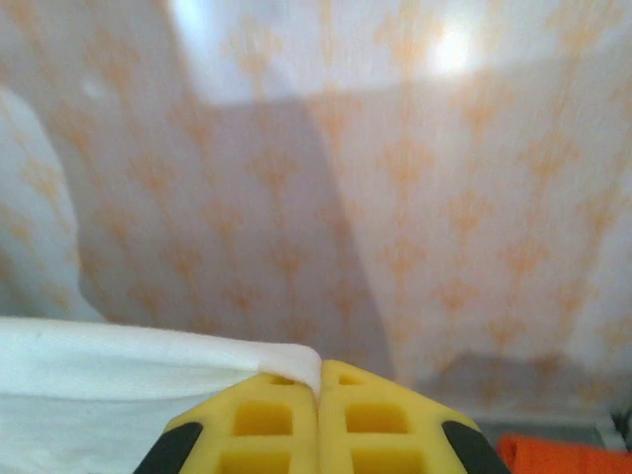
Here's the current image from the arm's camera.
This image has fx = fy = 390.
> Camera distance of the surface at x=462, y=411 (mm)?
599 mm
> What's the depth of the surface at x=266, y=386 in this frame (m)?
0.076 m
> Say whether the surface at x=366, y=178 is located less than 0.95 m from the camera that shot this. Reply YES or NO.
YES
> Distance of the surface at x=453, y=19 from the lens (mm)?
328 mm
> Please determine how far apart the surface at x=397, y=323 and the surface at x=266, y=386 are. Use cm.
47.7 cm
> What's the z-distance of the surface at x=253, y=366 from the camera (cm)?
8.5 cm
